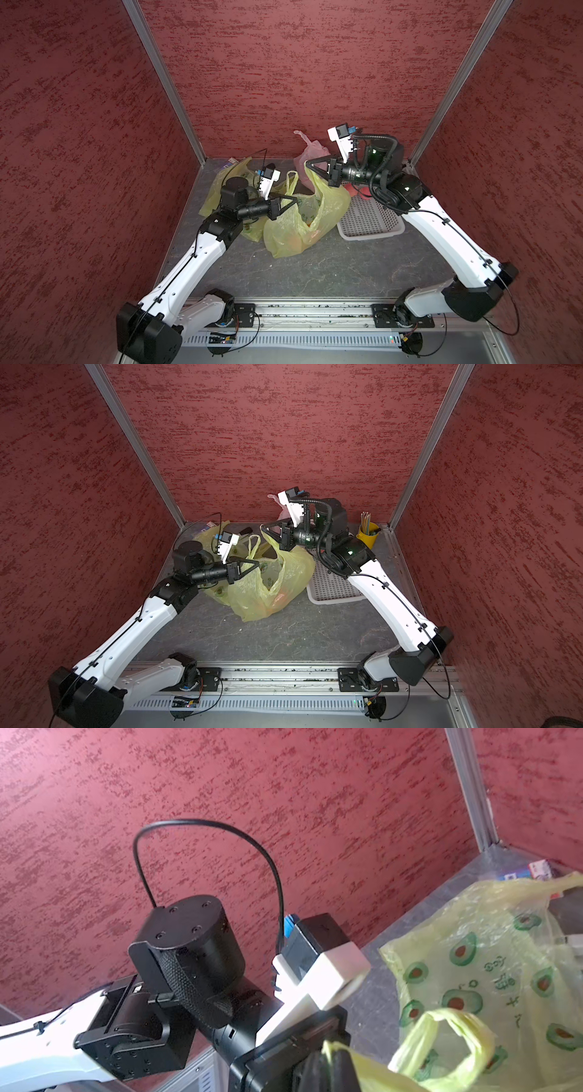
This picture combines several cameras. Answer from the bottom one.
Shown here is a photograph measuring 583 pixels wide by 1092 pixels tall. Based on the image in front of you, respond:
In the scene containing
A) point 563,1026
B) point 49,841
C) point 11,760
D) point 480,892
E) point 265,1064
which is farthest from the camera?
point 480,892

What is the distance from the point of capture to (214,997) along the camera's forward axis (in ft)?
0.89

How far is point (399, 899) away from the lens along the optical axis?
2.677 ft

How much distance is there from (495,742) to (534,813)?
15.6 centimetres

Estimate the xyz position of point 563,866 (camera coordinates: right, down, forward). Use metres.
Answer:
(0.555, -0.082, 0.637)

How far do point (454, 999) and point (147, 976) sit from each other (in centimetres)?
49.6

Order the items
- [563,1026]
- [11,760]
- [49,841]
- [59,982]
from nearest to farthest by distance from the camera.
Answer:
1. [563,1026]
2. [11,760]
3. [49,841]
4. [59,982]

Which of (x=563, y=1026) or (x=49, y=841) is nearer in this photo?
(x=563, y=1026)

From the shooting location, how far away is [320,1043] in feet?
0.81

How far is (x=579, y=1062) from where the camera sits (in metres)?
0.40

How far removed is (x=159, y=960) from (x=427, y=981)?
510 mm

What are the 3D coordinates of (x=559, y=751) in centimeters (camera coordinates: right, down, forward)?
(43.9, -24.1, 49.8)

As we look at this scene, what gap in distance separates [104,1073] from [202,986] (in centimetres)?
13.7

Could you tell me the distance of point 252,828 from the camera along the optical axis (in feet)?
2.13

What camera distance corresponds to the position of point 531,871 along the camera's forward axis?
2.074ft

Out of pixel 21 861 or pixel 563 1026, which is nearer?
pixel 563 1026

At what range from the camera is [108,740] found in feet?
1.75

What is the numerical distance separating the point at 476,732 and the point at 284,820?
426 mm

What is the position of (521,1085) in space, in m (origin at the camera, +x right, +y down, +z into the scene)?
(0.291, 0.205, 0.417)

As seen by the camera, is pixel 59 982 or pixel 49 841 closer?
pixel 49 841

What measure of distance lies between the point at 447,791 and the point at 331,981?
69.4 cm

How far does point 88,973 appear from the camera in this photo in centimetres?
69.2

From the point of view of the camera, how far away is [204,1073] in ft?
2.61
